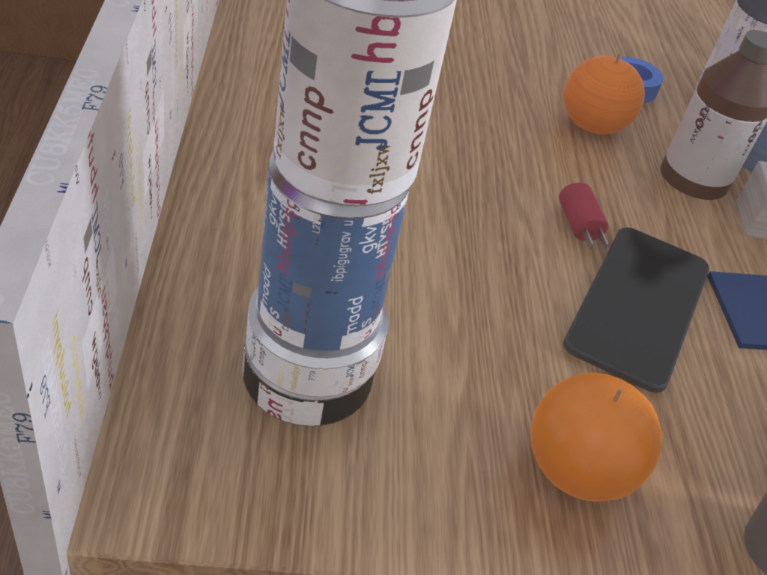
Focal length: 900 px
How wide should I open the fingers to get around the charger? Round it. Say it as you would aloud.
Three centimetres.
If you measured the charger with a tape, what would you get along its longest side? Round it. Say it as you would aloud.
Five centimetres.
